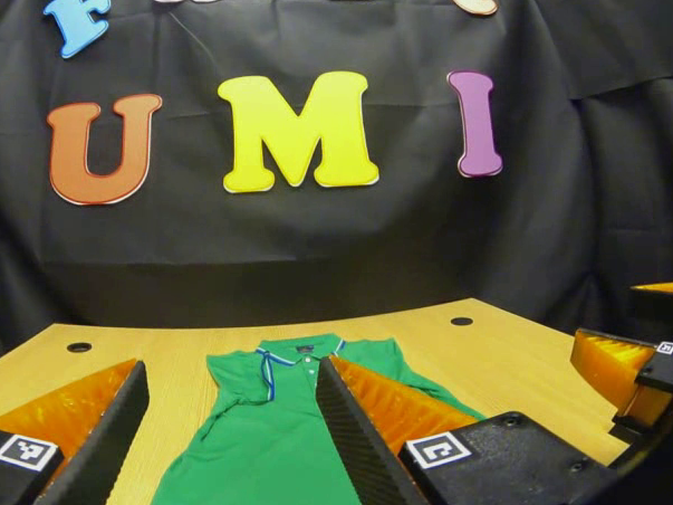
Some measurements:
depth to the table at pixel x=153, y=365: 53 cm.
lens-to-shirt at pixel x=265, y=467 distance: 31 cm.
the spot at x=68, y=65 z-depth: 60 cm.
3D dist the shirt at pixel x=265, y=467 to the table at pixel x=153, y=365: 33 cm.
the spot at x=367, y=329 distance to camera: 74 cm.
depth reading for the spot at x=193, y=265: 70 cm.
direct distance the spot at x=163, y=77–the spot at x=75, y=257: 53 cm.
